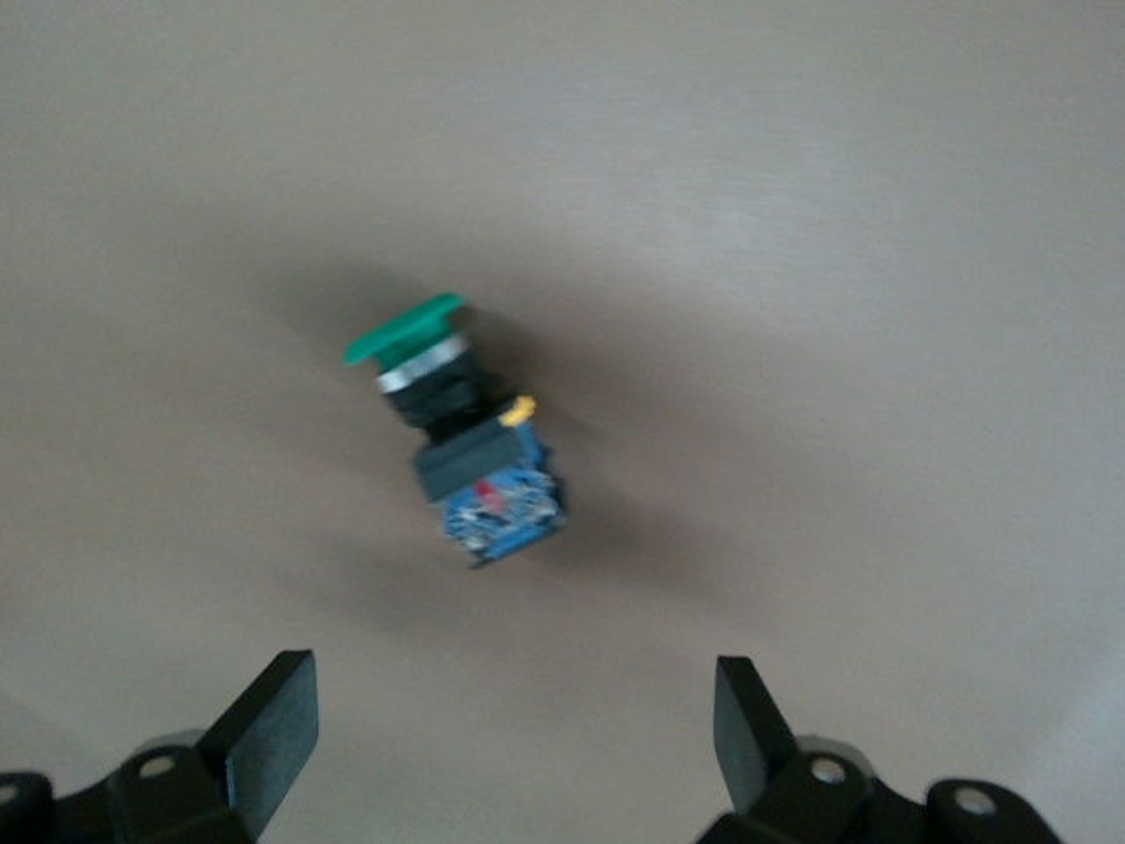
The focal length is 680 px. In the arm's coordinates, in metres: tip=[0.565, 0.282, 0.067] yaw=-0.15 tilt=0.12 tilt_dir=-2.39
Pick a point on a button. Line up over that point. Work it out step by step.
Button: at (454, 435)
Where the gripper would land: (549, 552)
Offset right in the picture ~ -0.025 m
Offset up in the picture ~ 0.048 m
Picture right, in the arm's axes = (cos(yaw), sin(yaw)) = (cos(-0.15), sin(-0.15)) = (0.989, -0.149)
Picture up, in the arm's axes = (-sin(yaw), cos(yaw)) = (0.149, 0.989)
Move = offset right * picture right + offset up * picture up = -0.025 * (0.989, -0.149) + 0.048 * (0.149, 0.989) = (-0.018, 0.051) m
Target = tip + move = (0.565, 0.282) + (-0.018, 0.051) = (0.547, 0.333) m
Distance to move = sqrt((-0.018)**2 + 0.051**2) = 0.054 m
Lined up already (within 0.02 m)? 0.054 >= 0.02, so no
